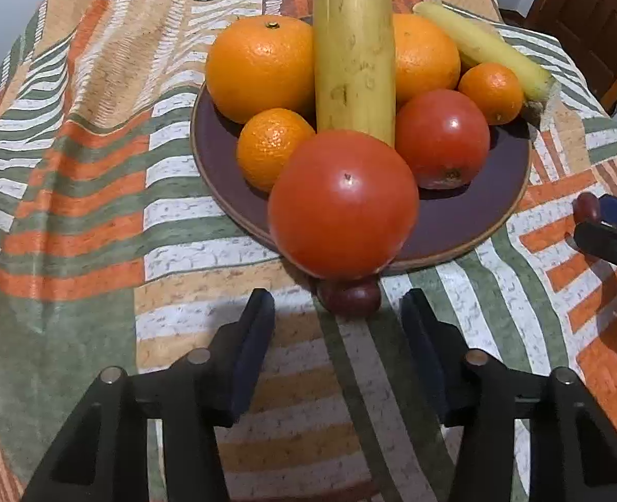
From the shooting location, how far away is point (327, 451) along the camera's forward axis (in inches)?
3.99

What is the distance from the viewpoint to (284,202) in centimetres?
9.2

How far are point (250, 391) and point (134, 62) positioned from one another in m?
0.25

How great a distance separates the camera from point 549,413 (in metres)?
0.05

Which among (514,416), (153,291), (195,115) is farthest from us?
(195,115)

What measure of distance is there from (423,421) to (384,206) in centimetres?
8.4

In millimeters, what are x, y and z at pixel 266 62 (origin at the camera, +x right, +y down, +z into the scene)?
(-20, -82, 120)

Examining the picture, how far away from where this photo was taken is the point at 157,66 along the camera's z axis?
0.20m

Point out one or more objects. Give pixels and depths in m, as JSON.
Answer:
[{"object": "dark purple plate", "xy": [502, 174], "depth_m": 0.138}, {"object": "red grape", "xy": [350, 296], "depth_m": 0.116}]

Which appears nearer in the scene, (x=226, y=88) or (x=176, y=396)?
(x=176, y=396)

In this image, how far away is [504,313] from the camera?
11.6 centimetres

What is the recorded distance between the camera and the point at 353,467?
0.10 meters

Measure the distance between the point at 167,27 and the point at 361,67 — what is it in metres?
0.23

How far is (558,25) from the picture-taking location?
3.428 ft

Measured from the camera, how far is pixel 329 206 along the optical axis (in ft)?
0.28

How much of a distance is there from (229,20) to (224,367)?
258 millimetres

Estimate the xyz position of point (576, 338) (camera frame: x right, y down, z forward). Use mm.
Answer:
(129, 48, 108)

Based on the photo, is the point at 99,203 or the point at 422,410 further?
the point at 99,203
